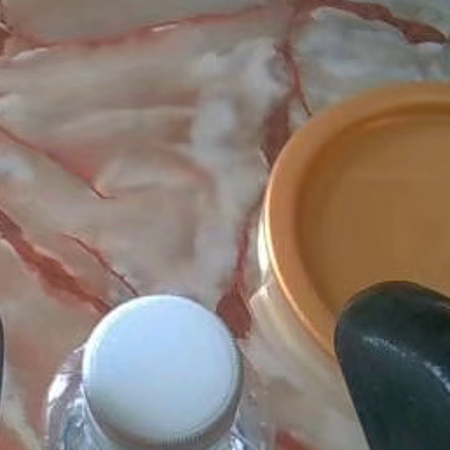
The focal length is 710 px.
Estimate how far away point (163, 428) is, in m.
0.124
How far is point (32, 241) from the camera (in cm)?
29.9
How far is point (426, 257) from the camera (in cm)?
23.6
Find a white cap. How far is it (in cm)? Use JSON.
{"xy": [163, 361], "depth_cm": 12.8}
